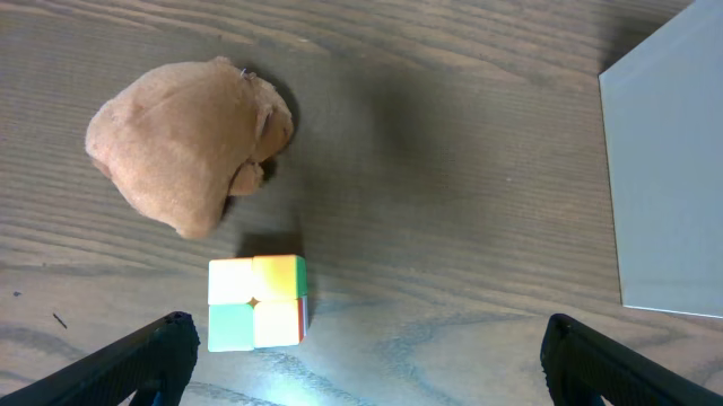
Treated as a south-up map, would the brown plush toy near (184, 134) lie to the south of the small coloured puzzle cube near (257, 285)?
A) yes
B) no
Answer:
A
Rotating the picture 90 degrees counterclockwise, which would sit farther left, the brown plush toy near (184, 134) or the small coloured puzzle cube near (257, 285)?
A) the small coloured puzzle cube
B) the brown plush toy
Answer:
B
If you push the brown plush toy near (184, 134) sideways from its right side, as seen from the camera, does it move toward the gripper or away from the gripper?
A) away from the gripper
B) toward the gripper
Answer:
A
